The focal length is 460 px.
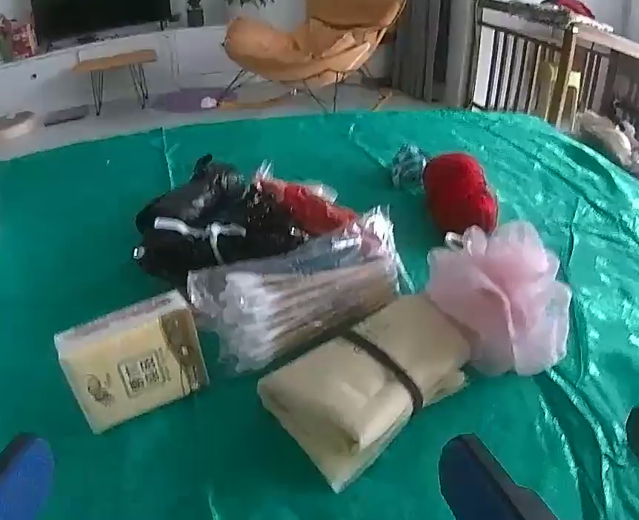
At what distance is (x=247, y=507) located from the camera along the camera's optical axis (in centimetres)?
18.7

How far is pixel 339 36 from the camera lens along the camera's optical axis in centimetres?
178.0

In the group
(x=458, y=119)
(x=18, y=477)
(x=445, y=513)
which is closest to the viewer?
(x=18, y=477)

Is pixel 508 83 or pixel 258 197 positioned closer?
pixel 258 197

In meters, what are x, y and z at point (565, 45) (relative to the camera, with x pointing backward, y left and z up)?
(-1.601, -1.084, 0.923)

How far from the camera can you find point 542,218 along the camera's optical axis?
430mm

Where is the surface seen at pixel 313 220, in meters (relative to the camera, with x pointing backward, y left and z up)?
(-0.332, 0.004, 0.028)

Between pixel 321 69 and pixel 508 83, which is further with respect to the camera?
pixel 508 83

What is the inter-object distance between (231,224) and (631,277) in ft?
1.187

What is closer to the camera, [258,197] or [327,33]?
[258,197]

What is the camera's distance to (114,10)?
2254 mm

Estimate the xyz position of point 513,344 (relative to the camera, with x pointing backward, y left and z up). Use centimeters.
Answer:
(-22.4, -10.4, -4.2)

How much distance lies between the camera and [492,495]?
8.1cm

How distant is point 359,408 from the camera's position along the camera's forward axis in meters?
0.200

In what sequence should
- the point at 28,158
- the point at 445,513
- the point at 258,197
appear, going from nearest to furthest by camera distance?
the point at 445,513, the point at 258,197, the point at 28,158

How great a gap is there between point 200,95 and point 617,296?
2.459 m

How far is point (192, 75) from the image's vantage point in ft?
8.276

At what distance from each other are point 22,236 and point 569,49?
6.690ft

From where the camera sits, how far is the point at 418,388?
0.217 meters

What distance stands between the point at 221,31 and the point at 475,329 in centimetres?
267.8

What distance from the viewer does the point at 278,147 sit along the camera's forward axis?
0.537 m

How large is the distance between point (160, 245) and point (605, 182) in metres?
0.548

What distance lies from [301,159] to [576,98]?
1.931m
